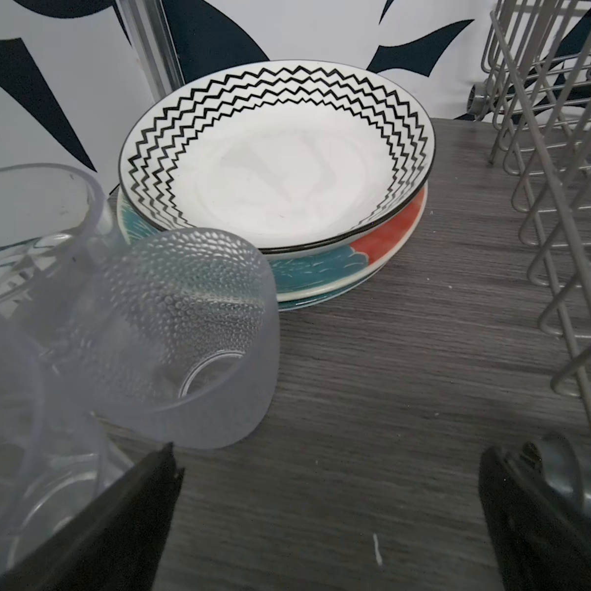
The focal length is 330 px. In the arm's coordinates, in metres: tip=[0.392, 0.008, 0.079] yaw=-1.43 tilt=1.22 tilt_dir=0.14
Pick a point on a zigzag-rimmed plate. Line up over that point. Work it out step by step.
Zigzag-rimmed plate: pixel (281, 152)
Where the gripper would land: (322, 518)
Error right in the picture ≈ -0.033 m
Error up in the picture ≈ 0.228 m
Picture right, in the arm's axes = (cos(yaw), sin(yaw)) = (cos(-1.43), sin(-1.43)) = (0.140, -0.990)
Picture up, in the arm's axes = (-sin(yaw), cos(yaw)) = (0.990, 0.140)
Move = error right × picture right + error up × picture up = -0.033 × (0.140, -0.990) + 0.228 × (0.990, 0.140) = (0.221, 0.065) m
Goal = tip + move = (0.392, 0.008) + (0.221, 0.065) = (0.613, 0.073) m
Distance to move = √(0.221² + 0.065²) = 0.230 m
Lined up before moving (within 0.02 m)? 0.230 ≥ 0.02, so no
